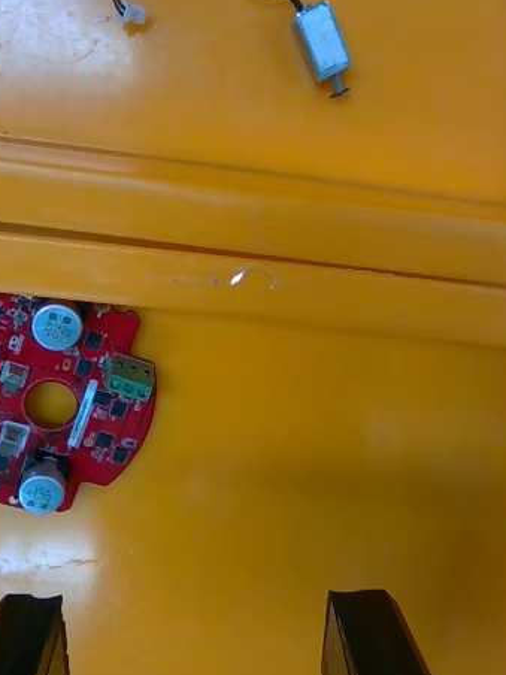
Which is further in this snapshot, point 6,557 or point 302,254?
point 6,557

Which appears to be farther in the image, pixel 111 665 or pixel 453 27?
pixel 111 665

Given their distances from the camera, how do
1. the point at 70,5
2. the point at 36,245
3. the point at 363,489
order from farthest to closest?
the point at 363,489
the point at 70,5
the point at 36,245

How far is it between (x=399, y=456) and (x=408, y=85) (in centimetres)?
13.5

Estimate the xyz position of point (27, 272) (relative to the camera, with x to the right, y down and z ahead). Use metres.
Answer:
(-0.056, -0.016, 0.141)

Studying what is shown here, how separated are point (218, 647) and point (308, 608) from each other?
43 millimetres

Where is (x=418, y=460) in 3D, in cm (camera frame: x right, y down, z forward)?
(6.5, 4.8, 23.7)

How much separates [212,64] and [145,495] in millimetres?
160

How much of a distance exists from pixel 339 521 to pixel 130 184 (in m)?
0.165

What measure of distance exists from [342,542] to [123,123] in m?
0.183

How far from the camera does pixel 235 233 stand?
0.143m

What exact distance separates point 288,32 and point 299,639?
24.0 centimetres

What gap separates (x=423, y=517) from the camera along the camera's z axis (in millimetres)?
244

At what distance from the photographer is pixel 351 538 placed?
0.244 meters

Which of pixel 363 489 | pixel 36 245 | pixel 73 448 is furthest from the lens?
pixel 363 489

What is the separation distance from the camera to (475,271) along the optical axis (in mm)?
150

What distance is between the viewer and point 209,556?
241 mm

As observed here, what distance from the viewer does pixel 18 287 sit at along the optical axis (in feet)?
0.467

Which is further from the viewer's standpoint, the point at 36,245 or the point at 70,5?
the point at 70,5

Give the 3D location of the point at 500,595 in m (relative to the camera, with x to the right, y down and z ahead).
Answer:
(0.105, 0.110, 0.258)

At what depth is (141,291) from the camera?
0.145 m

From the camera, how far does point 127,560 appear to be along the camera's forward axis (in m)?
0.239

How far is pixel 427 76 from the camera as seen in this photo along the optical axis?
0.197 meters
